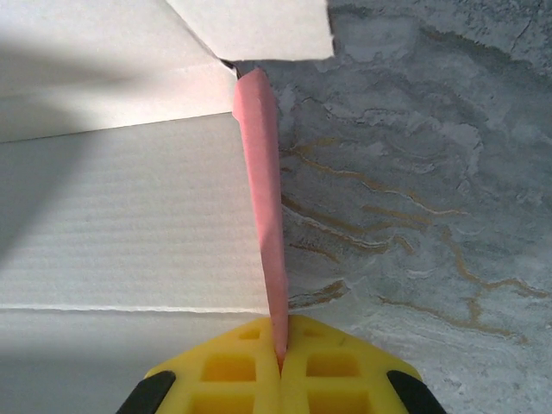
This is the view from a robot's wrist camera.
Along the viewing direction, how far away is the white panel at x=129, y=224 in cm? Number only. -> 13.1
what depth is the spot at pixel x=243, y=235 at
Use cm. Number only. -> 12.1
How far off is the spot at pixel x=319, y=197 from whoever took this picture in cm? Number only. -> 12.0
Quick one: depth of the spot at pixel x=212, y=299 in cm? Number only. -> 12.4
